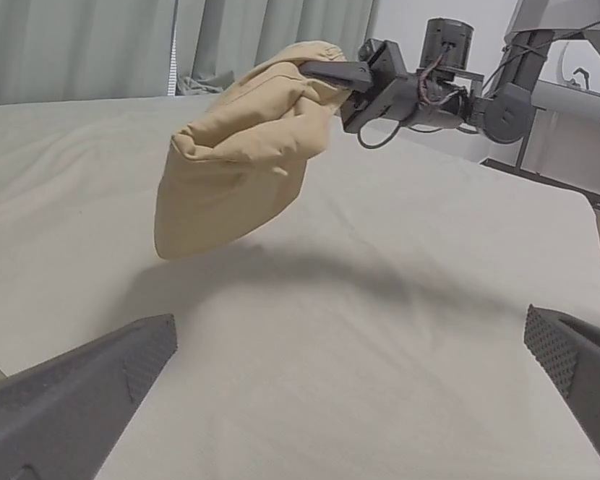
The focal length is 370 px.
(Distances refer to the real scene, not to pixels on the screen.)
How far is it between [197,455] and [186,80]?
1396 millimetres

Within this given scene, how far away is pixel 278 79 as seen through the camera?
305mm

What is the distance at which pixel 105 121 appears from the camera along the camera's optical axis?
94.6cm

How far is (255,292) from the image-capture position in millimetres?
481

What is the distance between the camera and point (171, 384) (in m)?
0.348

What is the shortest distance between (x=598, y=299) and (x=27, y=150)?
1.120 meters

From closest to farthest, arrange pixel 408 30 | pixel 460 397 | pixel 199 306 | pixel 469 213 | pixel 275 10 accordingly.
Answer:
pixel 460 397 → pixel 199 306 → pixel 469 213 → pixel 275 10 → pixel 408 30

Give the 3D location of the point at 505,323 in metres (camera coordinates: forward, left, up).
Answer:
(0.483, -0.276, -0.128)

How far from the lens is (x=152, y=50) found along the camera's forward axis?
1.205 metres

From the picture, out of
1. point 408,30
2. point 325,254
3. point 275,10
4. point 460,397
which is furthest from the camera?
point 408,30

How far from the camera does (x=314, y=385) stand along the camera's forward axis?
37.8 cm

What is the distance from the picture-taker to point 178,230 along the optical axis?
32.0 cm

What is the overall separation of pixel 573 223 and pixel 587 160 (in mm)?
1942

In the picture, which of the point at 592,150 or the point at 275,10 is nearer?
the point at 275,10

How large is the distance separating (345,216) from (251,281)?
0.866 ft

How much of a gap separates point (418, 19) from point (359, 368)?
213.4 centimetres

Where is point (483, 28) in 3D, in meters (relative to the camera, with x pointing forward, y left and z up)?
(1.723, -1.039, 1.152)

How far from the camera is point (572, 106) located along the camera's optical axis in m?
1.836

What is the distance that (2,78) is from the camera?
889mm

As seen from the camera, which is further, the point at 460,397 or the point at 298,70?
the point at 460,397

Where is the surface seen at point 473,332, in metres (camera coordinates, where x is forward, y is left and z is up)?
(0.465, -0.218, -0.129)

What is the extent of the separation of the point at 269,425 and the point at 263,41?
1.655 metres

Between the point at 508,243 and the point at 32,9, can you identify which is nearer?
the point at 508,243
